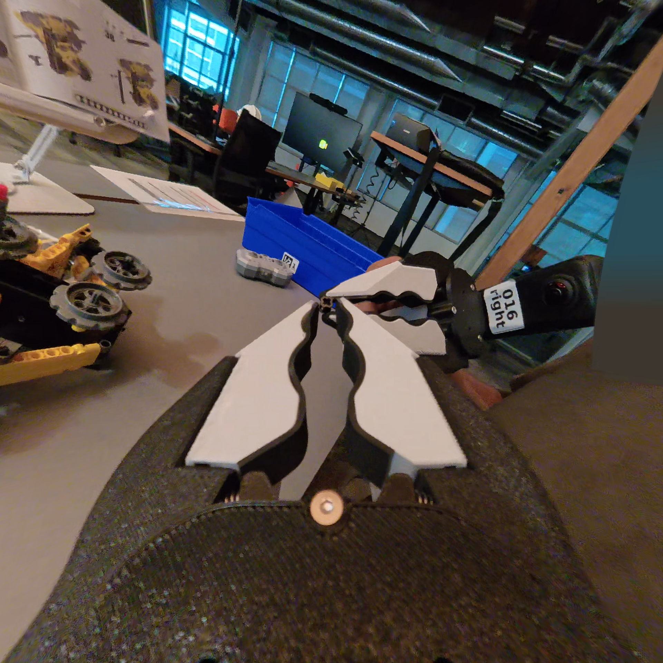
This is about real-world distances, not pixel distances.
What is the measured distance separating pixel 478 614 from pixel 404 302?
6.84 inches

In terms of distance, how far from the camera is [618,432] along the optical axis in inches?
8.20

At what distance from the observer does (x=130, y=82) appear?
1.301 feet

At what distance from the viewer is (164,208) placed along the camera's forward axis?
1.986ft

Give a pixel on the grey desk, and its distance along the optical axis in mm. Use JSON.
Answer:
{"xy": [186, 322], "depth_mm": 341}

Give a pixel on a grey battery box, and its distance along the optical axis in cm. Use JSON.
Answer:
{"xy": [263, 267], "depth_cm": 50.3}

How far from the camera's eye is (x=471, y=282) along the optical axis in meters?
0.237

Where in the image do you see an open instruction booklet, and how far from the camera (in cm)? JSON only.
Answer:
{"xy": [82, 68], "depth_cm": 34.0}

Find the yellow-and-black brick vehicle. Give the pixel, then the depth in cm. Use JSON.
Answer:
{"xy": [60, 305], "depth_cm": 17.3}

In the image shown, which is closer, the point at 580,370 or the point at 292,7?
the point at 580,370

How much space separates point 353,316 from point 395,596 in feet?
0.291

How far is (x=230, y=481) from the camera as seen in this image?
60 millimetres

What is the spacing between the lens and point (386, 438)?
0.226 feet

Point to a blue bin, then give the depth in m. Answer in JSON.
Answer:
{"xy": [308, 240], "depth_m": 0.540}

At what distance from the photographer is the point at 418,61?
4265mm

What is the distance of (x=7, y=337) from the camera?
0.206m

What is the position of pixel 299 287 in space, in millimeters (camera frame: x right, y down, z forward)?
(-66, -91, 578)

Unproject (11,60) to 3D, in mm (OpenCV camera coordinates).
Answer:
(-344, -291, 299)

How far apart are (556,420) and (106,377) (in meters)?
0.398

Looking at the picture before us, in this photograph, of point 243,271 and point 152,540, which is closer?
point 152,540

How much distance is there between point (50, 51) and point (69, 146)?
374.6 centimetres
